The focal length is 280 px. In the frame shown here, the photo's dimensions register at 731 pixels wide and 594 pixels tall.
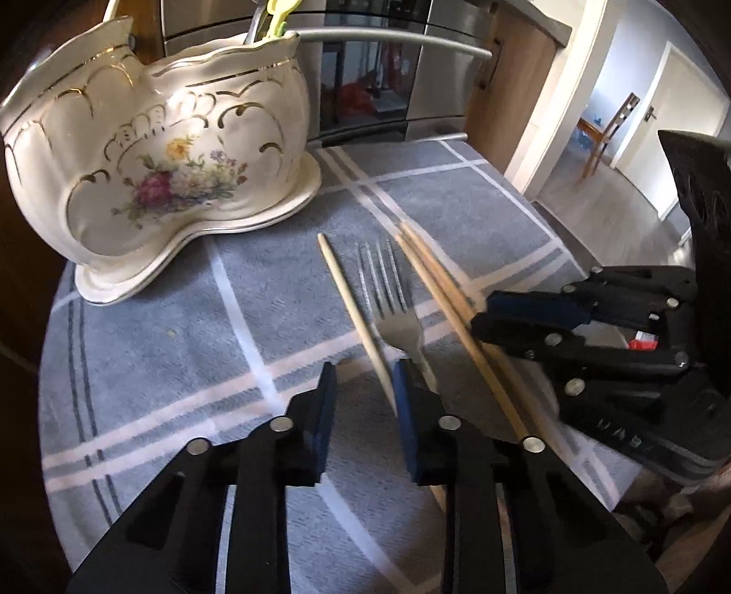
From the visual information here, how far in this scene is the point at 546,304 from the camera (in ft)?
0.40

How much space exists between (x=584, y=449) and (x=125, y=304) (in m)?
0.30

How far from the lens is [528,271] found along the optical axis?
0.18 m

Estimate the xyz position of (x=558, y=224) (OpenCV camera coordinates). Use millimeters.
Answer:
(918, -370, 1071)

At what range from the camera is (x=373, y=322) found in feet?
0.48

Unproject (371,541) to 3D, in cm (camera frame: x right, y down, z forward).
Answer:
(0.2, 10.4, 8.9)

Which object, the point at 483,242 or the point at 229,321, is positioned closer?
the point at 229,321

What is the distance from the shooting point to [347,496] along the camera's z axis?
0.328ft

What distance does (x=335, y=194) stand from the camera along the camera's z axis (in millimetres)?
194

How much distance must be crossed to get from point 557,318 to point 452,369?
2.40 inches

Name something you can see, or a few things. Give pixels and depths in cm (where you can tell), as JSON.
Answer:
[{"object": "chair", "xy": [608, 128]}, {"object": "cream floral two-pot utensil holder", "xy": [151, 151], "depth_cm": 8.1}, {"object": "metal fork", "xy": [393, 315], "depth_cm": 14.9}, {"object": "single chopstick", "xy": [352, 306], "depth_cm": 14.8}]

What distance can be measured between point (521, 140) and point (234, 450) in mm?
1132

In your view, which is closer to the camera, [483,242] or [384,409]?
[384,409]

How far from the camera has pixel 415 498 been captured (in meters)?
0.10

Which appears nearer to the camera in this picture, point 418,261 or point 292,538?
point 292,538

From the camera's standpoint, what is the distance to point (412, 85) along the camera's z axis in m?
0.39

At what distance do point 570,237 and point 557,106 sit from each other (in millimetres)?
650

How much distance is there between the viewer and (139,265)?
11.6cm
